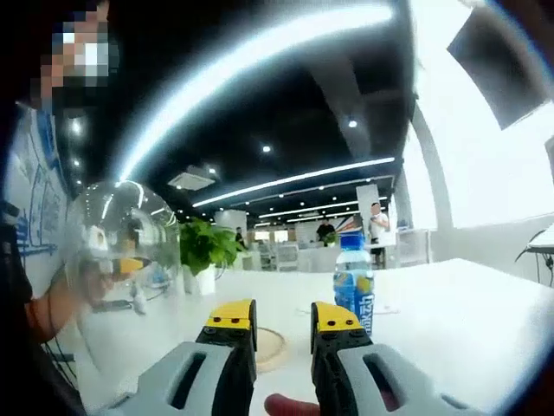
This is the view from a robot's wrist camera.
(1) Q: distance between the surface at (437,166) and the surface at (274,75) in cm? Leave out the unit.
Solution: 234
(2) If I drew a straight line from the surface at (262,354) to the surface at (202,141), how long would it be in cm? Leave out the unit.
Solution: 335
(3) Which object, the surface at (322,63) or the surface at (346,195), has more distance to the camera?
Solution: surface at (346,195)
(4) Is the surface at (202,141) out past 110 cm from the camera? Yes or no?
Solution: Yes
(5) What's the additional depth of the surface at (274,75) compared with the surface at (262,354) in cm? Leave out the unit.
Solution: 157
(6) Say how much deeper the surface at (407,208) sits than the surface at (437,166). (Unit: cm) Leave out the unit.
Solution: 202
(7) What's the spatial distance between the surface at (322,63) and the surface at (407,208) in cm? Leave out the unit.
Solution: 363
